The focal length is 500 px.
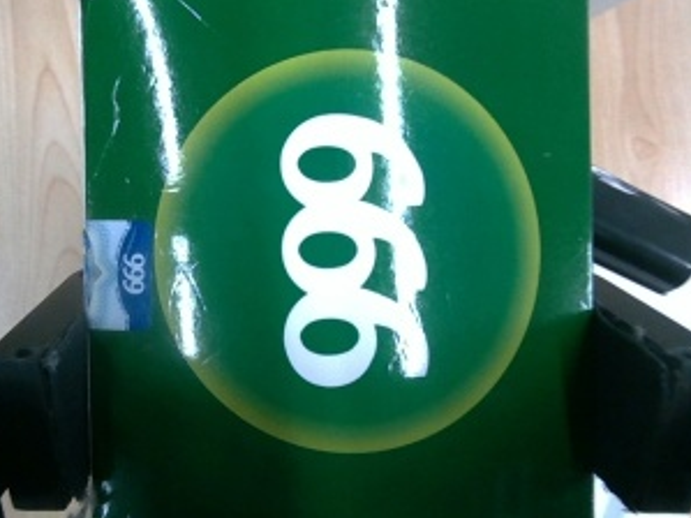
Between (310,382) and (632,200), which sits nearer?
(310,382)

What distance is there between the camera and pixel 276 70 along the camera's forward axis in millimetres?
73

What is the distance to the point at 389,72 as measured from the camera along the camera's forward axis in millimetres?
76

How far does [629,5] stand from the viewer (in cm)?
26.9

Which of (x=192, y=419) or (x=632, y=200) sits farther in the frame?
(x=632, y=200)

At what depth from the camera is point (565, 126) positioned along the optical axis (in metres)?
0.080

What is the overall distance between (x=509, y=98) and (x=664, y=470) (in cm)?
5.6

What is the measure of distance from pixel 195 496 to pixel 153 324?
2.7 cm

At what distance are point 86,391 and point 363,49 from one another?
0.216 ft

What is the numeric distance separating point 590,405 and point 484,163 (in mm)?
41

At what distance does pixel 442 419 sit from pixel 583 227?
0.120 feet

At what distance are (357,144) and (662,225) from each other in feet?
0.665

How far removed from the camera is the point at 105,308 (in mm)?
72

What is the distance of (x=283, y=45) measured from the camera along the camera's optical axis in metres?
0.073

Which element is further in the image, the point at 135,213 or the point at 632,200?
the point at 632,200

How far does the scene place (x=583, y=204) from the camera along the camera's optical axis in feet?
0.266

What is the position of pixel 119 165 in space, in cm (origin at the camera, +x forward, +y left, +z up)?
(7.1, 3.4, 1.4)

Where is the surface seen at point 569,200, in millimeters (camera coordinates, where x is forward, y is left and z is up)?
(81, -34, 9)

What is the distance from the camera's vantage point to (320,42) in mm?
74

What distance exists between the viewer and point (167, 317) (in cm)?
7.3

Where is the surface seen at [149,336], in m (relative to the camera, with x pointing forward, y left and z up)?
(0.072, 0.029, -0.012)
